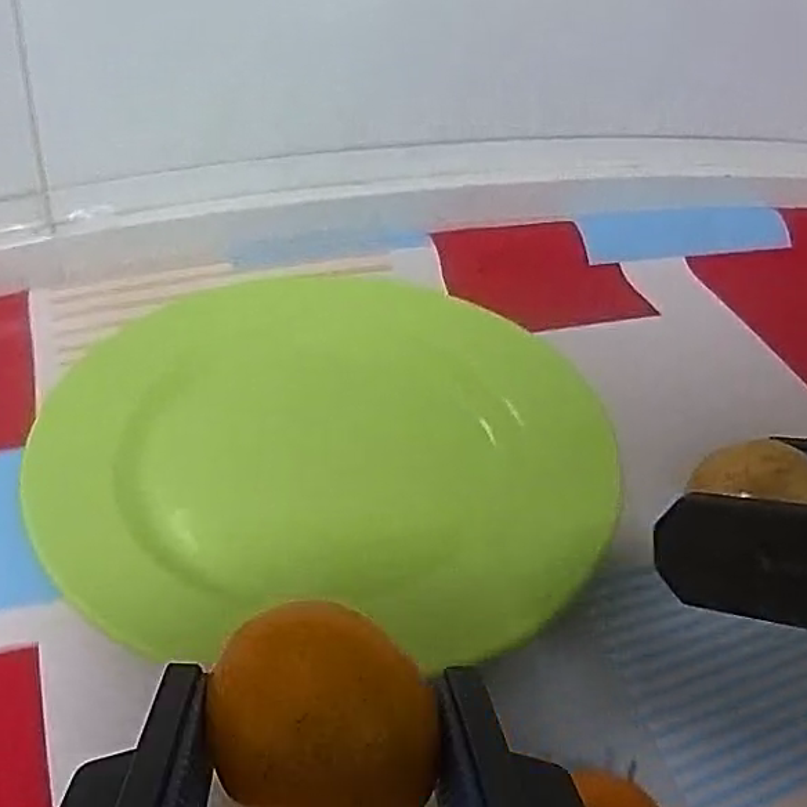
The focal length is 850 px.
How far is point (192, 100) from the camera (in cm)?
36.7
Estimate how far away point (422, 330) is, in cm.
36.3
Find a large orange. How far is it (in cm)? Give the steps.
Pixel: (318, 710)
Opposite edges: (208, 740), (434, 709)
Apparent size = sqrt((434 - 208)**2 + (740 - 709)**2) = 228 px
Actual size ~ 2.9 cm
Depth = focal length * actual size / apparent size = 850 * 2.9 / 228 = 10.8 cm
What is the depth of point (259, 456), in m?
0.318
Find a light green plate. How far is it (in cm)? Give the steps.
Pixel: (380, 449)
Opposite edges: (23, 459), (619, 484)
Apparent size = sqrt((619 - 23)**2 + (484 - 459)**2) = 597 px
Actual size ~ 21.4 cm
Depth = focal length * actual size / apparent size = 850 * 21.4 / 597 = 30.5 cm
